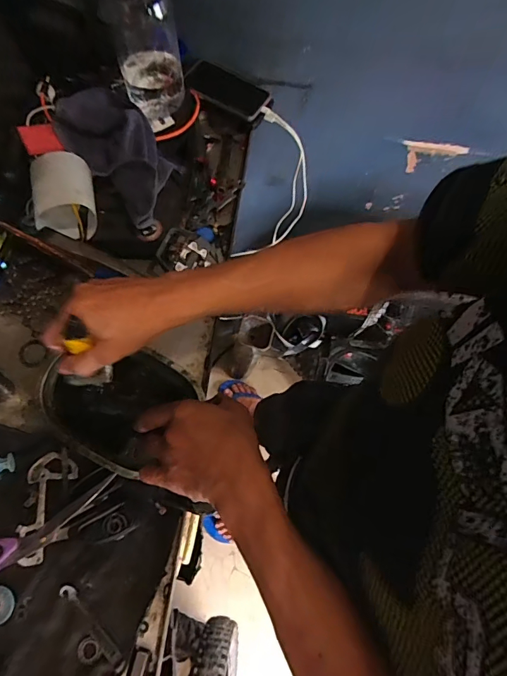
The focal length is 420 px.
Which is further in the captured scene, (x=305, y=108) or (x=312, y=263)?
(x=305, y=108)

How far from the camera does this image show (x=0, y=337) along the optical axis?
0.568 m

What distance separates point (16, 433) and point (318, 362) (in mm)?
926

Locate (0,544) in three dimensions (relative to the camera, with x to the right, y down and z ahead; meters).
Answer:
(-0.290, 0.235, 0.452)

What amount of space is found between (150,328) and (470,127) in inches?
32.62

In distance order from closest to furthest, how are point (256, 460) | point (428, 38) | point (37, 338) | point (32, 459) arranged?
point (256, 460)
point (32, 459)
point (37, 338)
point (428, 38)

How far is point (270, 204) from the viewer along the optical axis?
3.643ft

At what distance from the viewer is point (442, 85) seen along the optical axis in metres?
0.820

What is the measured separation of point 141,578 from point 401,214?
0.976 metres

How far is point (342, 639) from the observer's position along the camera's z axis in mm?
320

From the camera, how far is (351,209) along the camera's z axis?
1.109 meters

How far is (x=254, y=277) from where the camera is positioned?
0.406 m

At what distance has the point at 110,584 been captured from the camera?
45.6cm

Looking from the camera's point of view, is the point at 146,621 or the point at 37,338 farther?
the point at 37,338

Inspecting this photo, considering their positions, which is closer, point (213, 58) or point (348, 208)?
point (213, 58)

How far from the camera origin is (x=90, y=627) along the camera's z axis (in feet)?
1.438

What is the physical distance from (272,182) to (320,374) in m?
0.578

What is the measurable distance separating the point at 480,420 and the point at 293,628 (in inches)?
8.78

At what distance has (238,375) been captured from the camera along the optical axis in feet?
4.701

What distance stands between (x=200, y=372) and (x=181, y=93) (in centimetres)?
47.3

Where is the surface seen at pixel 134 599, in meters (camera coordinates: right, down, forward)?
(-0.134, 0.291, 0.457)

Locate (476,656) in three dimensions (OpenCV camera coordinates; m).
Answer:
(0.103, 0.150, 0.208)

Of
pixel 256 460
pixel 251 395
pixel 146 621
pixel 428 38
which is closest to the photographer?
pixel 256 460
